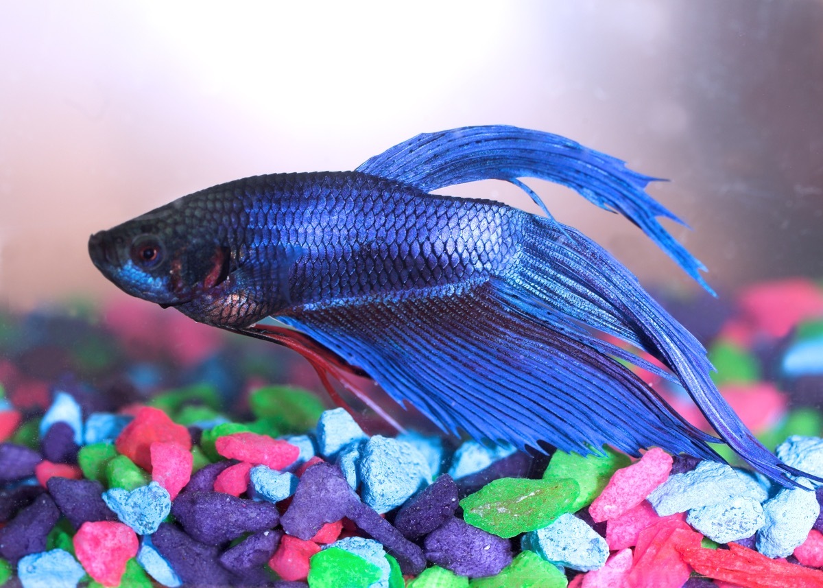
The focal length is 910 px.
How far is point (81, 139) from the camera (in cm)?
9.6
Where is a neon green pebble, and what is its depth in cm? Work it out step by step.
Location: (518, 505)
Edges: (463, 514), (579, 494)
Apparent span = √((579 - 463)² + (514 - 494)²) = 118 px
Actual span ≈ 1.1 cm
Depth = focal length · actual span / apparent span = 910 · 1.1 / 118 = 8.5 cm
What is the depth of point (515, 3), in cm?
9.4
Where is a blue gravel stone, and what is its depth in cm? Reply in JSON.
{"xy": [698, 488], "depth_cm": 8.6}
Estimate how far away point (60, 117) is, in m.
0.094
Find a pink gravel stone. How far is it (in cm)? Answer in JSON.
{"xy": [258, 449], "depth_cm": 8.8}
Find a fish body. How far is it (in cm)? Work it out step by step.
Location: (444, 289)
Edges: (94, 234), (795, 472)
Apparent span = √((795 - 94)² + (472 - 234)²) = 740 px
Actual span ≈ 6.9 cm
Depth = focal length · actual span / apparent span = 910 · 6.9 / 740 = 8.5 cm
